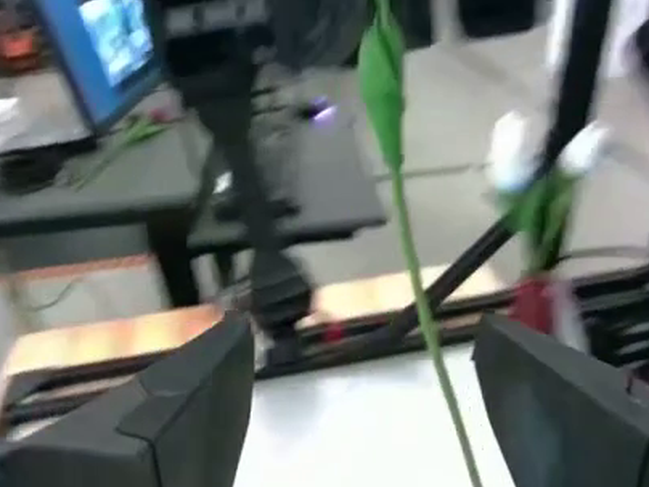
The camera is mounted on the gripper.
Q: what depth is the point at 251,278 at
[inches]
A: 25.6 inches.
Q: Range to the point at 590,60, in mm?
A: 537 millimetres.
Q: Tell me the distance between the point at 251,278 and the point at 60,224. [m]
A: 0.421 metres.
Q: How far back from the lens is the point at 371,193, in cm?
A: 99.9 centimetres.
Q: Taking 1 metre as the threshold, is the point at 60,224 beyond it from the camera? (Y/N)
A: N.
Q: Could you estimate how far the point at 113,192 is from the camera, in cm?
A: 89.2 centimetres.
